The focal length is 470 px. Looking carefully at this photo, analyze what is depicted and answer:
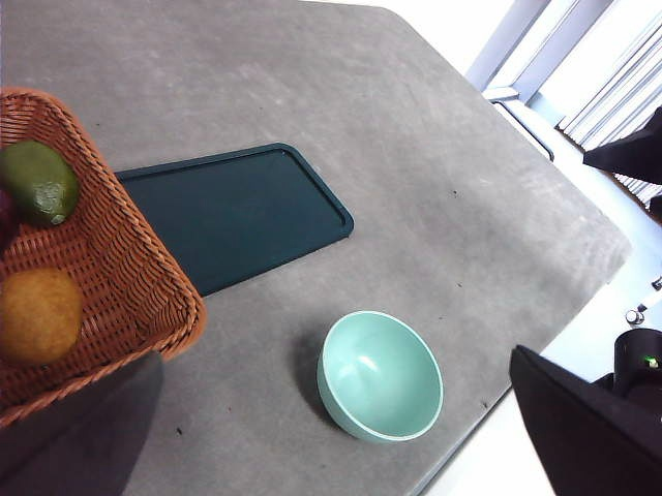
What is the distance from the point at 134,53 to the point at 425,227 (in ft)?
1.497

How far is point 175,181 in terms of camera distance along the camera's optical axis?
516 mm

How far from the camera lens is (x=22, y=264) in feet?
1.261

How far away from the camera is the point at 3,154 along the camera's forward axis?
381mm

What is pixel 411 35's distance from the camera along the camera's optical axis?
3.564 ft

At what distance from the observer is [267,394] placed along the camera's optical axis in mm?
415

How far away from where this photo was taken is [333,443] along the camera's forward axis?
414 mm

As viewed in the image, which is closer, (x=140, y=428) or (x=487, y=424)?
(x=140, y=428)

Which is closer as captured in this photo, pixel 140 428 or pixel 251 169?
pixel 140 428

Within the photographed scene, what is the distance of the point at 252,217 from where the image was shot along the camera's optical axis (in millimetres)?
531

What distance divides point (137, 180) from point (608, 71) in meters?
3.316

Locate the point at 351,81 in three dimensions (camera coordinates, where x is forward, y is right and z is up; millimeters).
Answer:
(834, 21, 298)

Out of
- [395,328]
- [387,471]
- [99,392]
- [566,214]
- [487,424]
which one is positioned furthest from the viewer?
[566,214]

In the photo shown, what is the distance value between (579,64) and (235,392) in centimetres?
344.4

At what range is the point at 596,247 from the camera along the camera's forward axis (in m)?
0.843

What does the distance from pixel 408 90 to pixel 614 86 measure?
2.723 m

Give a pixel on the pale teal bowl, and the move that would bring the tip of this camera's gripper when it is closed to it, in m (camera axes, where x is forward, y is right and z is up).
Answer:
[380,377], offset (0.340, 0.039, -0.098)

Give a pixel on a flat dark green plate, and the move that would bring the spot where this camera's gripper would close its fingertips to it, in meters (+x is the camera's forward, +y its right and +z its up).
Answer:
[229,212], offset (0.398, -0.123, 0.070)

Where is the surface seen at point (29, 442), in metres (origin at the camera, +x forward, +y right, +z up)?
(0.080, -0.053, -0.033)
